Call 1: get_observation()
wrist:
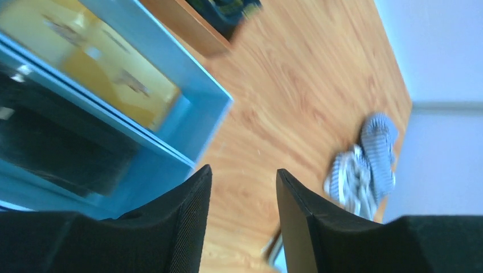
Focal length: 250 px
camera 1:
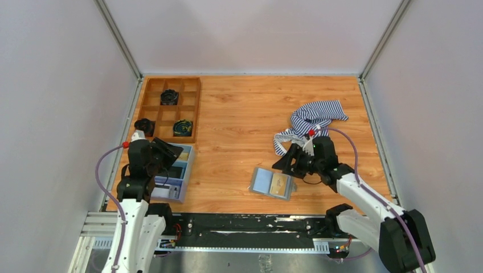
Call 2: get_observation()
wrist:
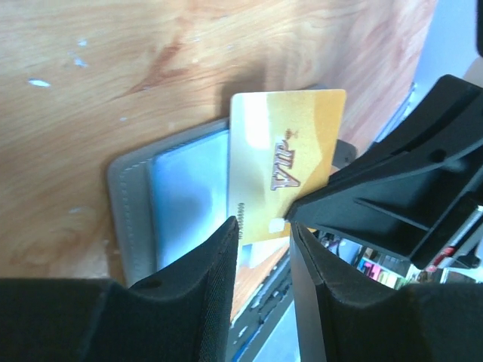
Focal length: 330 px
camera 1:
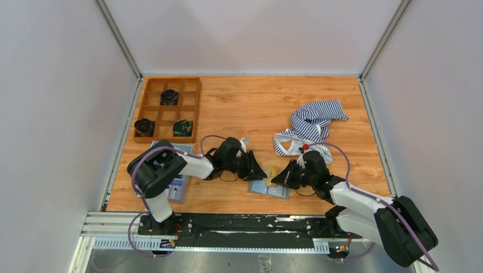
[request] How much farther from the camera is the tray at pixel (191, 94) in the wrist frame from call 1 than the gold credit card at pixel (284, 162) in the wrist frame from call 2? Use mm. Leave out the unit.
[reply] 103
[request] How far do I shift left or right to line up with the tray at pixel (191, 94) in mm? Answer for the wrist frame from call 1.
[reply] 60 left
